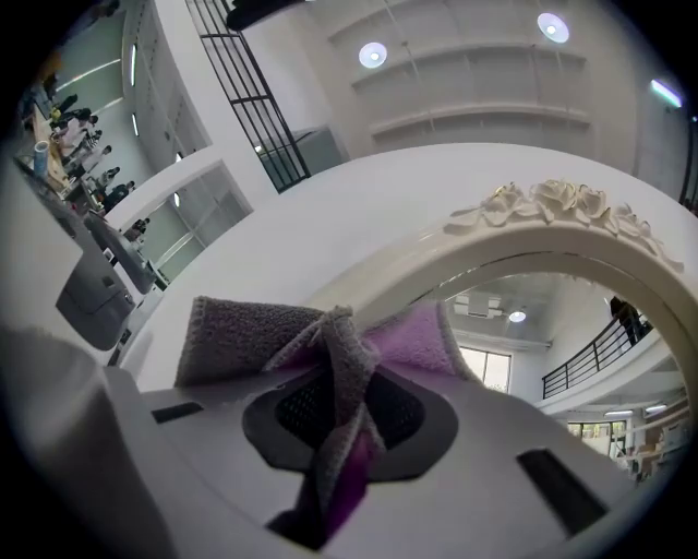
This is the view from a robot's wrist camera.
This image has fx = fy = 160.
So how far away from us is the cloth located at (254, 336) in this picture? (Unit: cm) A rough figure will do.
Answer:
8 cm
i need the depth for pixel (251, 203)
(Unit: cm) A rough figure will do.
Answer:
178 cm
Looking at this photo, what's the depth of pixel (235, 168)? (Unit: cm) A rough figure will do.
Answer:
156 cm
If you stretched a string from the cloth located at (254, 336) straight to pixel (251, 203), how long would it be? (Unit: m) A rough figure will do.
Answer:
2.30 m
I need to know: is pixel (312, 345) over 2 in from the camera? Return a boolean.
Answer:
true
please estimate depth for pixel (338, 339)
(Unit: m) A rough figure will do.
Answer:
0.08 m
